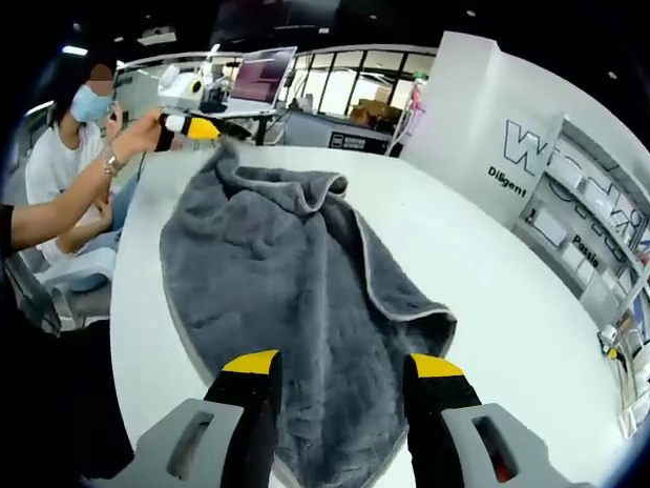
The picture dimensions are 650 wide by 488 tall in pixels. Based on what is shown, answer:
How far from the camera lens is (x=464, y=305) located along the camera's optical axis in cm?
28.5

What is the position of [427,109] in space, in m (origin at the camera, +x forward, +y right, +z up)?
(2.138, 1.222, 1.655)

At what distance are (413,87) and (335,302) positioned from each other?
2.91 meters

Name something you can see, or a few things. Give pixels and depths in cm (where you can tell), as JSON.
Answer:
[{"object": "white round table", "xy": [494, 297], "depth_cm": 31.8}, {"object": "seated person", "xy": [63, 170]}, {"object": "laptop", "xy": [263, 76], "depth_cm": 60.6}, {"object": "grey towel", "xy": [284, 297], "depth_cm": 22.4}]

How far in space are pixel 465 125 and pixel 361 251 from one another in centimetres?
264.5

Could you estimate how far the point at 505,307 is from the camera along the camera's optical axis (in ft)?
0.99

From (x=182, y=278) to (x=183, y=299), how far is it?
2.9cm

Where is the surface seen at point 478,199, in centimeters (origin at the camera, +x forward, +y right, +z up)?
(211.0, 177.6, 54.3)

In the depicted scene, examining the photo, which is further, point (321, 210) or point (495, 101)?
point (495, 101)

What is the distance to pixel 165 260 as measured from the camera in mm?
214

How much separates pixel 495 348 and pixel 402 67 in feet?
14.12

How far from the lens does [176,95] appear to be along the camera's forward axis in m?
0.23

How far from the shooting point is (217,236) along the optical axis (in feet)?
0.88

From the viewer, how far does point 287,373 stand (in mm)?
159

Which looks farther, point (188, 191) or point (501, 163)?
point (501, 163)

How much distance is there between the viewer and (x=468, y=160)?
6.747ft

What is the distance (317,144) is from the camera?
7.561ft

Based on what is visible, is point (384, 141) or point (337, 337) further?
point (384, 141)
